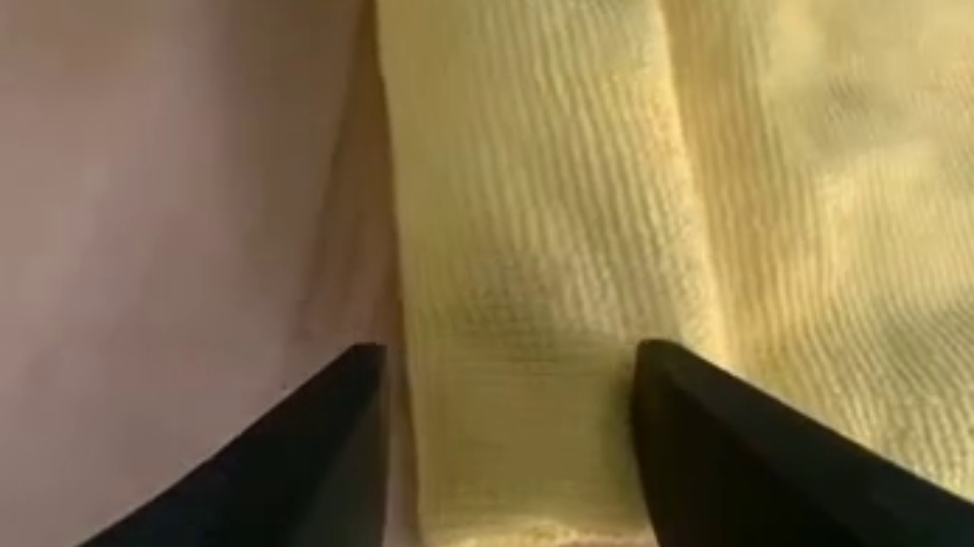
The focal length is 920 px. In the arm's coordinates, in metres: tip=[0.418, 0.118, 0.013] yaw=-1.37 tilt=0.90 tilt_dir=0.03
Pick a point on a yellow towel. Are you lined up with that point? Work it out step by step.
Yellow towel: pixel (854, 96)
Where the gripper would land if it went straight down: (508, 390)
Error right in the image ~ 0.070 m
Error up in the image ~ 0.064 m
Image right, in the arm's axes = (cos(yaw), sin(yaw)) = (cos(-1.37), sin(-1.37)) = (0.199, -0.980)
Image up, in the arm's axes = (-sin(yaw), cos(yaw)) = (0.980, 0.199)
Move = error right * image right + error up * image up = 0.070 * (0.199, -0.980) + 0.064 * (0.980, 0.199) = (0.077, -0.056) m
Target = tip + move = (0.418, 0.118) + (0.077, -0.056) = (0.495, 0.062) m
Distance to move = sqrt(0.077**2 + (-0.056)**2) = 0.095 m
Lined up (within 0.02 m)? 0.095 >= 0.02, so no
